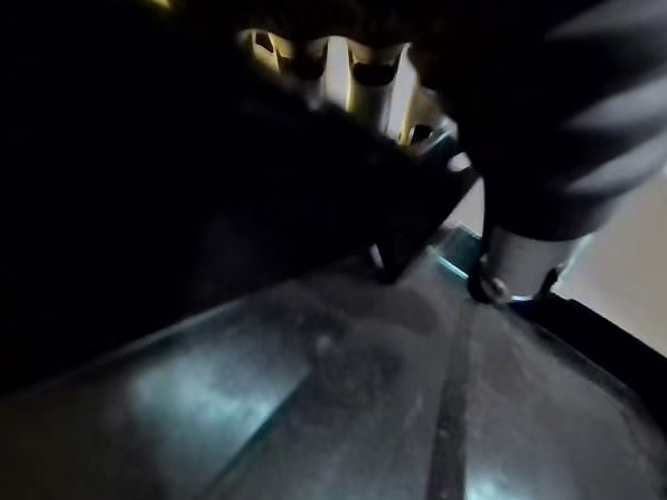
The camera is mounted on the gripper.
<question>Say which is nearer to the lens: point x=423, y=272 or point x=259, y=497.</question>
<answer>point x=259, y=497</answer>
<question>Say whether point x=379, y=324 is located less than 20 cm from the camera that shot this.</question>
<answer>yes</answer>
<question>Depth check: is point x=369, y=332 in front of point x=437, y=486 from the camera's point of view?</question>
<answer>no</answer>
